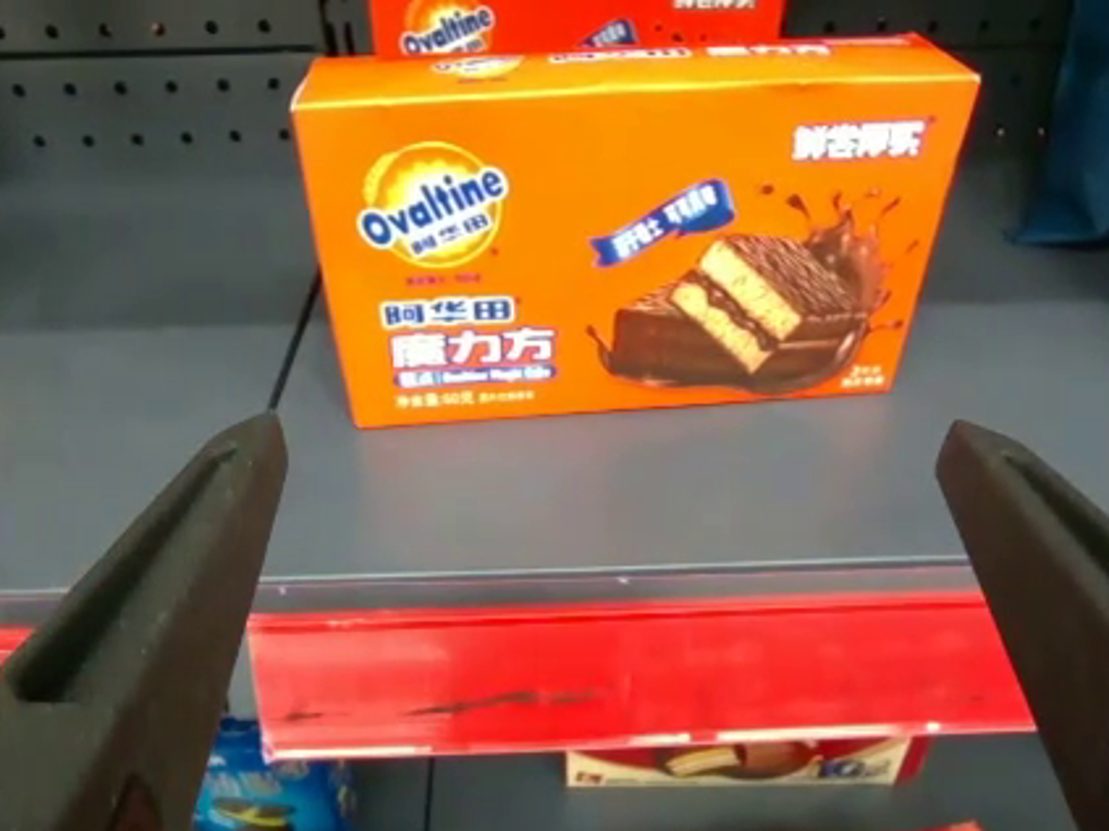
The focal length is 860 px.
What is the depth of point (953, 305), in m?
0.331
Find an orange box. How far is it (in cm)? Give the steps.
Location: (614, 224)
Edge pixels: (317, 245), (942, 214)
Apparent size = sqrt((942 - 317)^2 + (245 - 214)^2) = 626 px
True size: about 17.6 cm
Depth = focal length * true size / apparent size = 860 * 17.6 / 626 = 24.2 cm
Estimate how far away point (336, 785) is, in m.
0.564
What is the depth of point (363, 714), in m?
0.230
